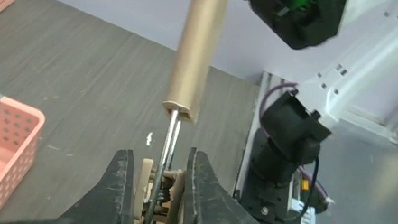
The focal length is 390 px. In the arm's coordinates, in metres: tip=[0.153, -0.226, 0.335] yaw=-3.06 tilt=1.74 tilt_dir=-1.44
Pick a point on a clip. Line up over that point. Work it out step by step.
Clip: at (169, 187)
Spot straight below the gripper: (154, 160)
Offset right in the picture ~ 0.004 m
Offset up in the picture ~ -0.017 m
Picture right, in the arm's axes = (cos(yaw), sin(yaw)) = (cos(-3.06), sin(-3.06)) = (-0.997, -0.082)
Picture up, in the arm's axes = (-sin(yaw), cos(yaw)) = (0.082, -0.997)
Move = offset right * picture right + offset up * picture up = 0.004 * (-0.997, -0.082) + (-0.017) * (0.082, -0.997) = (-0.005, 0.017) m
New position = tip + move = (0.153, -0.226) + (-0.005, 0.017) = (0.148, -0.209) m
Length of the move = sqrt((-0.005)**2 + 0.017**2) = 0.018 m
Lined up before the move (within 0.02 m)? 0.018 < 0.02, so yes
